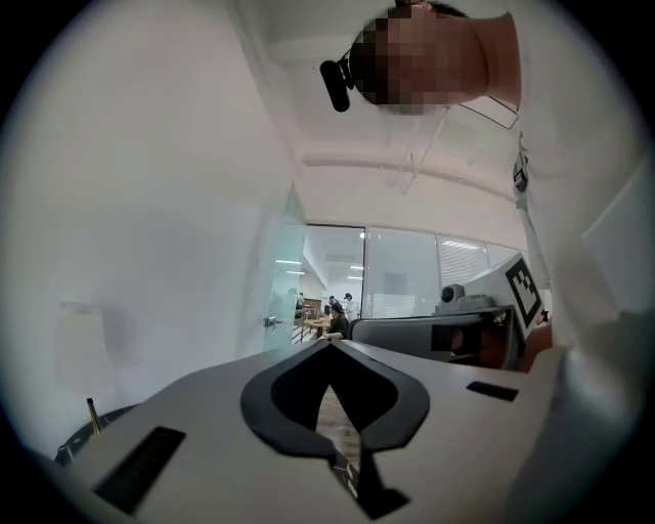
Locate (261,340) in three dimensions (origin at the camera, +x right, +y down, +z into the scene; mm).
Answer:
(-572, 667, 1175)

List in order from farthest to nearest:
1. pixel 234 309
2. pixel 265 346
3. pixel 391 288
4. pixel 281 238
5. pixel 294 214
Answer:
1. pixel 391 288
2. pixel 294 214
3. pixel 281 238
4. pixel 265 346
5. pixel 234 309

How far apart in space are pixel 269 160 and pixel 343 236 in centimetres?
151.2

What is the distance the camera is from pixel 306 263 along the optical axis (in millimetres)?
2420

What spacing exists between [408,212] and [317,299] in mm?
2089

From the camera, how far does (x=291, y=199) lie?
1555mm

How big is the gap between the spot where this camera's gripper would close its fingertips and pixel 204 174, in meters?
0.885

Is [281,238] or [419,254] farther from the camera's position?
[419,254]

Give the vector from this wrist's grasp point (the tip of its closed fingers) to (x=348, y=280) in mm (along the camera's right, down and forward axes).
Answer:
(302, 236, 2261)

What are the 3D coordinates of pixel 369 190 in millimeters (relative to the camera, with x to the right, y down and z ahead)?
(676, -1169, 2338)

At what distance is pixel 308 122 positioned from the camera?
173.5 centimetres

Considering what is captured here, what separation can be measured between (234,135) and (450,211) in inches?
120.77

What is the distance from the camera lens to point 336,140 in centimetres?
201.7

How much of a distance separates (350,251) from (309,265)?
0.683 metres

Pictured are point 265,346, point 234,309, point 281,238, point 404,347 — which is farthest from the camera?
point 281,238

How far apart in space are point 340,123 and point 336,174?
0.835 meters

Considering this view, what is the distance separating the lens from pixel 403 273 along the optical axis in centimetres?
203.8

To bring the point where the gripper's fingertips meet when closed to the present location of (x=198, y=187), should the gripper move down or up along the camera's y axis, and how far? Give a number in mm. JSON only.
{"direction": "up", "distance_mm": 397}

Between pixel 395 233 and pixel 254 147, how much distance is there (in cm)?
203.7

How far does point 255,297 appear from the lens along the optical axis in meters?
1.126

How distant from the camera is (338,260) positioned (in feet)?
7.707

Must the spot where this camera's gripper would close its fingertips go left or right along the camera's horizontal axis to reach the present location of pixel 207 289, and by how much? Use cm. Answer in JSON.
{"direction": "left", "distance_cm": 62.8}

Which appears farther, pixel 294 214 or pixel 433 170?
pixel 433 170

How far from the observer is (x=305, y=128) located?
6.003ft

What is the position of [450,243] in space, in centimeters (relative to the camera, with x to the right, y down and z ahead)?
(195.8, -31.0, 208.5)

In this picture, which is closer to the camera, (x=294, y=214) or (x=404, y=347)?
(x=404, y=347)

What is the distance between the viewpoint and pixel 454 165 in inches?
78.27
